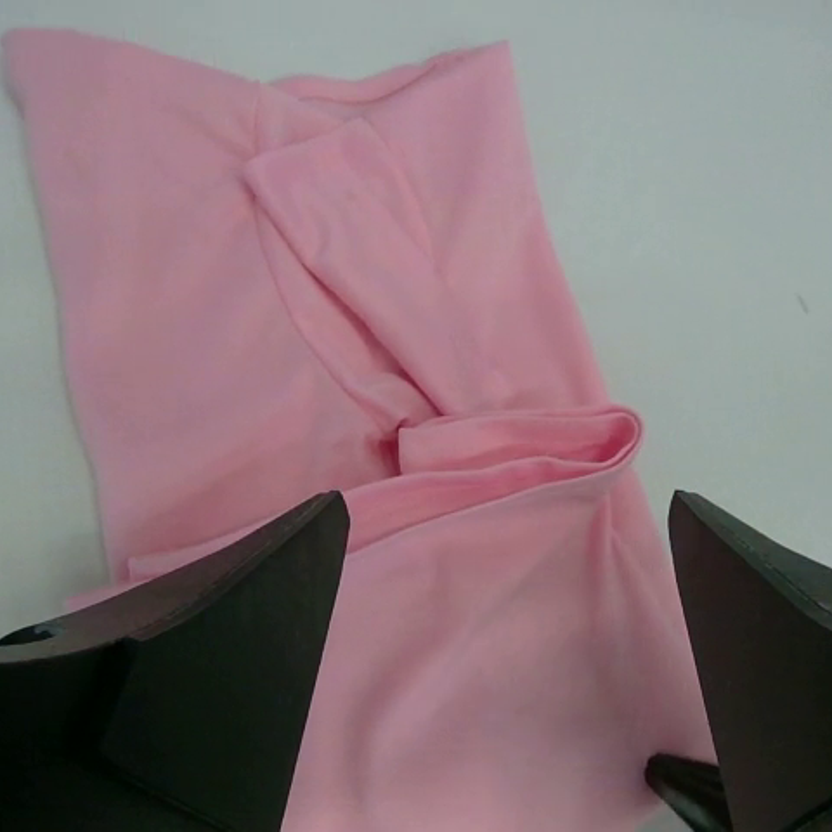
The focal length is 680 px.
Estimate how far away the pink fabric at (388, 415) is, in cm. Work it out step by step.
Physical size ~ 22.5 cm
Opposite edges: (97, 479), (597, 370)
Apparent size = sqrt((597 - 97)**2 + (479 - 370)**2) = 512 px
Distance from the camera = focal length * physical size / apparent size = 680 * 22.5 / 512 = 29.9 cm
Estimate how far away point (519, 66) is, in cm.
40.0
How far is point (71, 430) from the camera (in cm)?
25.7
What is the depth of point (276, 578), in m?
0.11
